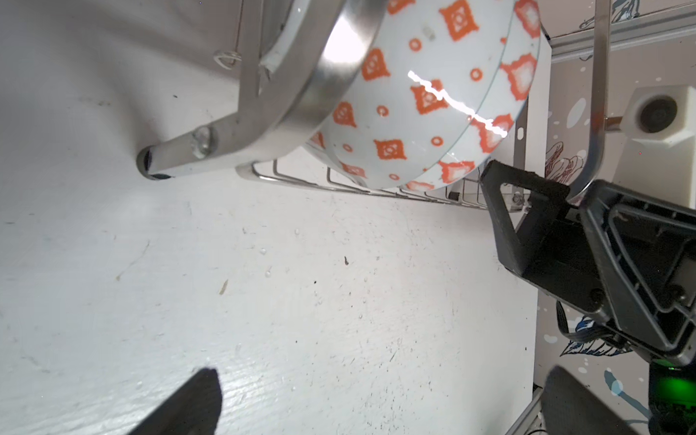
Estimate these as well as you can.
<question>When you look at this photo, can you tell me which of the two, the spot at (403,72) or the spot at (41,34), is positioned farther away from the camera that took it? Answer in a sentence.</question>
<answer>Of the spot at (403,72) and the spot at (41,34), the one with the larger depth is the spot at (41,34).</answer>
<question>Which one is closer up, the spot at (665,401) or the spot at (149,127)? Answer in a sentence.</question>
<answer>For the spot at (665,401) versus the spot at (149,127), closer to the camera is the spot at (149,127).</answer>
<question>The spot at (61,130): less than 6 centimetres from camera? Answer yes or no.</question>
<answer>no</answer>
<question>Is the distance from the camera to the spot at (501,42) smaller than the distance from the camera to the spot at (117,323)? Answer yes or no.</question>
<answer>yes</answer>
<question>Based on this photo, what's the distance between the spot at (117,323) and the spot at (41,34) in centimetres? Answer in a sentence.</question>
<answer>The Euclidean distance from the spot at (117,323) to the spot at (41,34) measures 12.0 centimetres.</answer>
